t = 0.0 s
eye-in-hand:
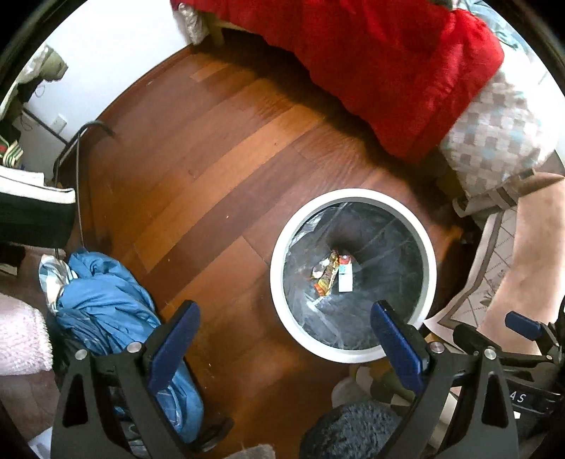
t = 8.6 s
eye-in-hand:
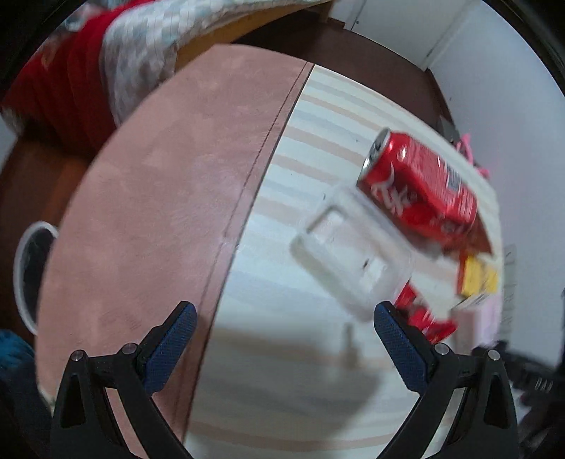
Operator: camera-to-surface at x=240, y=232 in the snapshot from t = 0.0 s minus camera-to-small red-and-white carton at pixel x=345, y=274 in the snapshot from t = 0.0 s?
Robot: approx. 0.095 metres
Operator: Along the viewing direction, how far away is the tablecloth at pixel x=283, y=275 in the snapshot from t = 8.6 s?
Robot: approx. 0.151 metres
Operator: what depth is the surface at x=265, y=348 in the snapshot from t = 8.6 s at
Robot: approx. 0.135 metres
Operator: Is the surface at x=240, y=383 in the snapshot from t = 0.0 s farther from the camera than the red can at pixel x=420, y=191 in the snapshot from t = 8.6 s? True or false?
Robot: true
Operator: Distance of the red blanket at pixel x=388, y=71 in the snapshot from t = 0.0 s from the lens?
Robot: approx. 0.341 metres
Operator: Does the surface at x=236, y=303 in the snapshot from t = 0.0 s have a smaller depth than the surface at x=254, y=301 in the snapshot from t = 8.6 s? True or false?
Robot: false
